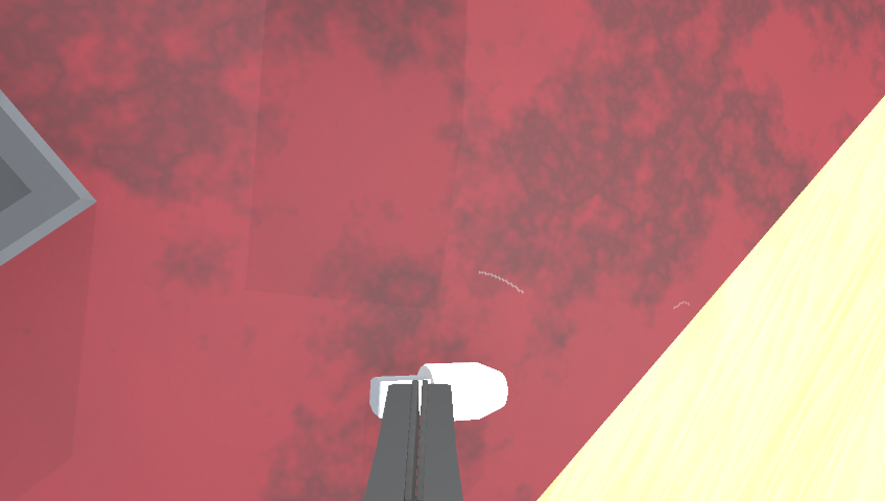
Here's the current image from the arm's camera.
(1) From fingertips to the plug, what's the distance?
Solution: 1.6 centimeters
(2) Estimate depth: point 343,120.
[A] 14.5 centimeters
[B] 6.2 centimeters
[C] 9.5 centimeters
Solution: [A] 14.5 centimeters
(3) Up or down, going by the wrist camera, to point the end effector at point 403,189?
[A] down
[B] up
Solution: [B] up
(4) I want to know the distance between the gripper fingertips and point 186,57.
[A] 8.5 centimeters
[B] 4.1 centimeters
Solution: [A] 8.5 centimeters
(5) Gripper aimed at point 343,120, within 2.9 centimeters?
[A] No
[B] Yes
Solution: [A] No
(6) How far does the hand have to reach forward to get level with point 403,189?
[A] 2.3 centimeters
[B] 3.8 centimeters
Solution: [B] 3.8 centimeters
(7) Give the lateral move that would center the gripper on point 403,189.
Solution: left: 0.5 centimeters
